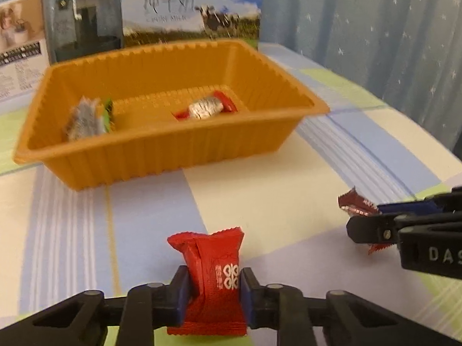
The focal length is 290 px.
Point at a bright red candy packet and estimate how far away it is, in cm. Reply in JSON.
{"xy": [212, 255], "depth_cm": 15.2}
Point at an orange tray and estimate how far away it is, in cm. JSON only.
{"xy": [150, 83], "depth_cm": 35.9}
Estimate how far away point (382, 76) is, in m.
0.823
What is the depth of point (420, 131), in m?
0.369
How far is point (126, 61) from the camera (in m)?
0.330
